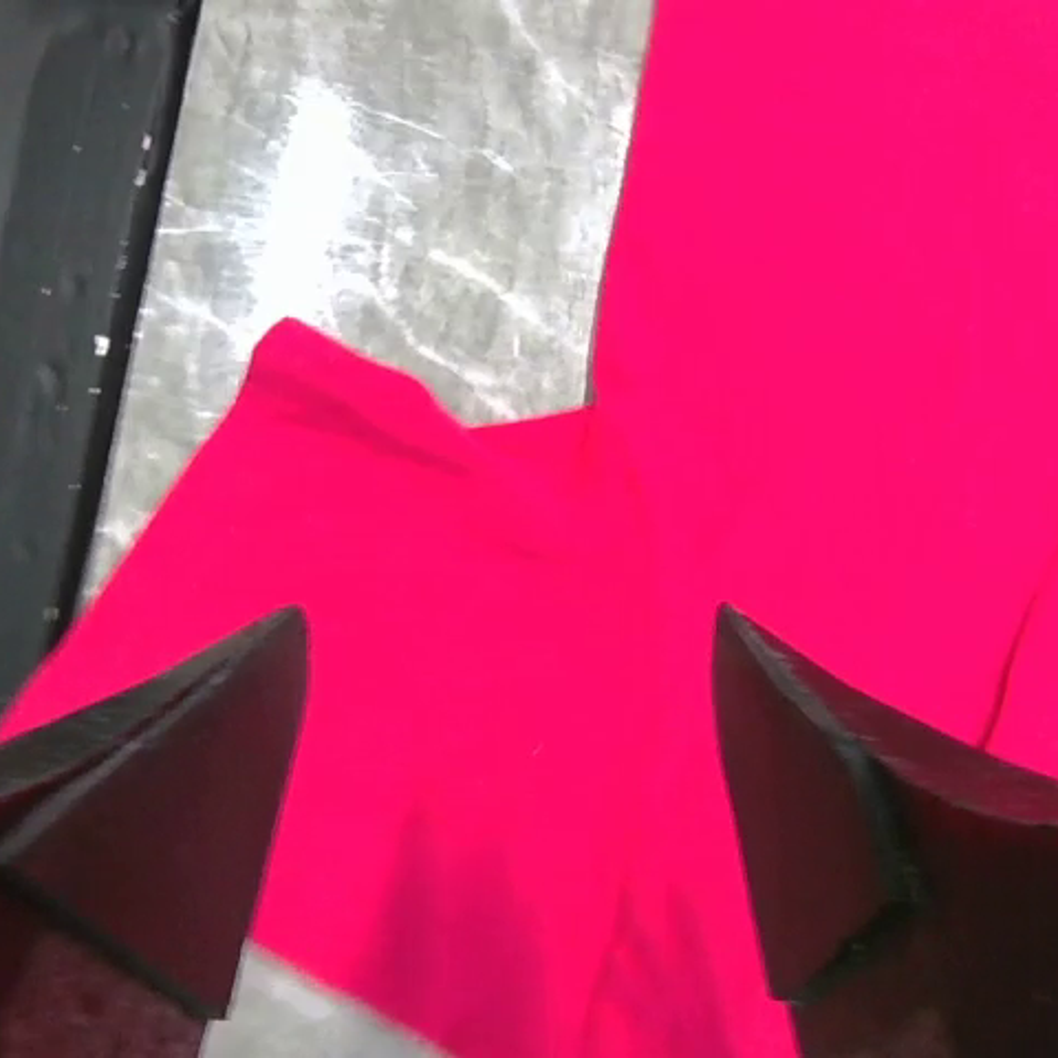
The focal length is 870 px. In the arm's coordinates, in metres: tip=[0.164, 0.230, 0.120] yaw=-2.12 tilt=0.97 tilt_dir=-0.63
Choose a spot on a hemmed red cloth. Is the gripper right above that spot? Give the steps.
Hemmed red cloth: at (902, 419)
Where the gripper would land: (478, 621)
Gap right in the image ≈ 0.135 m
Gap up in the image ≈ 0.064 m
Image right, in the arm's axes = (cos(yaw), sin(yaw)) = (cos(-2.12), sin(-2.12)) = (-0.522, -0.853)
Image up, in the arm's axes = (-sin(yaw), cos(yaw)) = (0.853, -0.522)
Move = gap right × image right + gap up × image up = 0.135 × (-0.522, -0.853) + 0.064 × (0.853, -0.522) = (-0.016, -0.149) m
New position = tip + move = (0.164, 0.230) + (-0.016, -0.149) = (0.148, 0.081) m
Length of the move = √((-0.016)² + (-0.149)²) = 0.150 m
Lined up (within 0.02 m)? 0.150 ≥ 0.02, so no
